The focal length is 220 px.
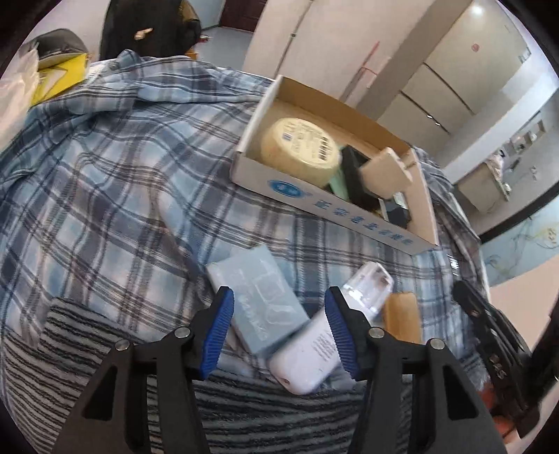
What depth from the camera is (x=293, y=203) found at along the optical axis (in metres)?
0.193

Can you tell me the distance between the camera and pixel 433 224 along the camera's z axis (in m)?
0.221

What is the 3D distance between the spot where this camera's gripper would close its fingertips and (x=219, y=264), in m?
0.043

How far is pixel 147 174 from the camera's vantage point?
0.476 feet

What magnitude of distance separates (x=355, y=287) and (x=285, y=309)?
0.241 feet

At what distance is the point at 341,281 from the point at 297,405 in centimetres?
11.3

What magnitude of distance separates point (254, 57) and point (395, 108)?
3.488ft

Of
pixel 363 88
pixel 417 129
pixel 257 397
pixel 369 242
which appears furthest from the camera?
pixel 363 88

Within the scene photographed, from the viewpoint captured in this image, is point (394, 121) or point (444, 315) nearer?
point (444, 315)

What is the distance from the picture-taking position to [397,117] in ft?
3.336

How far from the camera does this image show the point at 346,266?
0.641ft

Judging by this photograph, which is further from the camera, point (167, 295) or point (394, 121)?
point (394, 121)

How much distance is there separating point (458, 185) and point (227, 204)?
2162 millimetres

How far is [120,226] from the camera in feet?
0.428

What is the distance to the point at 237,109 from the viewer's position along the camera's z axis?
23.9 cm

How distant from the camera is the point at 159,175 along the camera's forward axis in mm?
145

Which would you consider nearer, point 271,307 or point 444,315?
point 271,307

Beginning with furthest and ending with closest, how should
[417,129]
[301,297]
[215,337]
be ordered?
1. [417,129]
2. [301,297]
3. [215,337]

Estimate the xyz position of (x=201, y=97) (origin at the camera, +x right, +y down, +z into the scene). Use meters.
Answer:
(-0.101, -0.179, 0.223)

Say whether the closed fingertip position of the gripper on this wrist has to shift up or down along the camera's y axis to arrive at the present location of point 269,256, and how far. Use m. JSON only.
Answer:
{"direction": "up", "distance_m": 0.020}

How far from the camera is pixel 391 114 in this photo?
1021 mm

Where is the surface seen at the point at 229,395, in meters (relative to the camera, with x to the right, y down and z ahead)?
(-0.031, 0.100, 0.104)

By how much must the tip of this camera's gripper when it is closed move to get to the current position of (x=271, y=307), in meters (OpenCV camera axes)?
(-0.005, 0.012, 0.005)

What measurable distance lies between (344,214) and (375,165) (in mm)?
73

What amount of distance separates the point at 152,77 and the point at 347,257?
0.329 metres

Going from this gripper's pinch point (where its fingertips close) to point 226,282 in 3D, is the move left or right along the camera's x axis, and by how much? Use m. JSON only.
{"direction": "left", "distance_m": 0.034}

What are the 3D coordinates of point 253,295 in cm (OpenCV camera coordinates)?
(-1.7, 3.9, 13.5)
